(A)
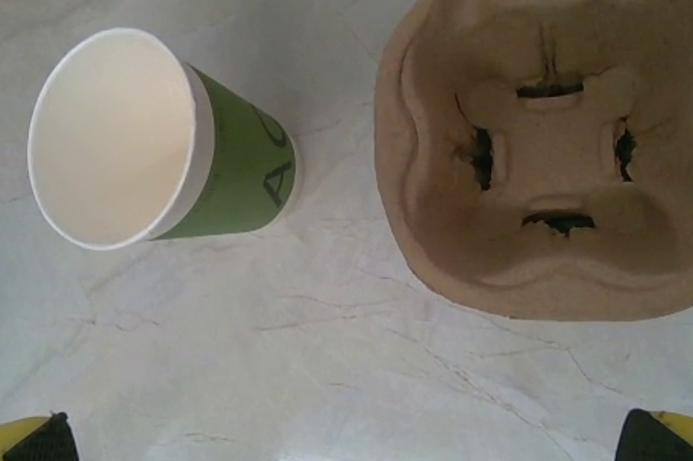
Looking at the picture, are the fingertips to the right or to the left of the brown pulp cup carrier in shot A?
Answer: left
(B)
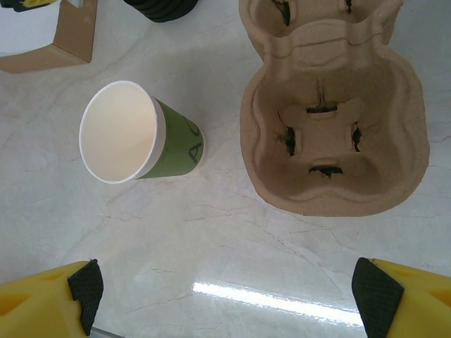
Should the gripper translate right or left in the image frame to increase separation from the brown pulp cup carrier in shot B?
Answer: left
